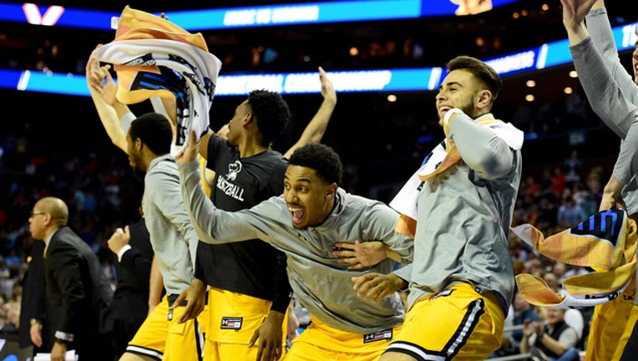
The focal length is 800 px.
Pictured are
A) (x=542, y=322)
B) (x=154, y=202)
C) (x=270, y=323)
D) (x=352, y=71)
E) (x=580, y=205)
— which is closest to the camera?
(x=270, y=323)

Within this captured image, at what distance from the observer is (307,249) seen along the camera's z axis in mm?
3949

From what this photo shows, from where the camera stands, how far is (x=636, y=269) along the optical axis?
133 inches

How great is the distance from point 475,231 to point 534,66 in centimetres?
1737

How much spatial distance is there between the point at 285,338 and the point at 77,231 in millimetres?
17462

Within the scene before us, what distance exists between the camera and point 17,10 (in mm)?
24250

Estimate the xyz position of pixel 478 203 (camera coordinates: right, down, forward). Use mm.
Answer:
(622, 89, 3125)

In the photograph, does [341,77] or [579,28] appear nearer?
[579,28]

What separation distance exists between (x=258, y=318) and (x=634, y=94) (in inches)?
87.6

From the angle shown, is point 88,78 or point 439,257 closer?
point 439,257

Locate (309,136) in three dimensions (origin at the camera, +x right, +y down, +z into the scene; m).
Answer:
(-0.07, -0.31, 5.60)

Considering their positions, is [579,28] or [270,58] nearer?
[579,28]

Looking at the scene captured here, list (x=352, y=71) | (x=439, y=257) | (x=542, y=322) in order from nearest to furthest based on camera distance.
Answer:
(x=439, y=257)
(x=542, y=322)
(x=352, y=71)

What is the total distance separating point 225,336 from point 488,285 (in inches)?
69.5

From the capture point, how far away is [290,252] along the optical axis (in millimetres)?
3990

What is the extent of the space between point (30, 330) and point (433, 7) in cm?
1751

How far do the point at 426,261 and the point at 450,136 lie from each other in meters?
0.50

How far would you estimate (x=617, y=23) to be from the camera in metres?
17.3

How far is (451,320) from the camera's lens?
2.95m

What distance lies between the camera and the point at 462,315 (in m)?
2.95

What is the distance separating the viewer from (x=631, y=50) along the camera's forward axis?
52.9 ft

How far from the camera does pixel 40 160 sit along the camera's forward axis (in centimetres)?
2409

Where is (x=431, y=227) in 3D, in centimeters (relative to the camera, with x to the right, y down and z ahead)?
(44, 19, 315)
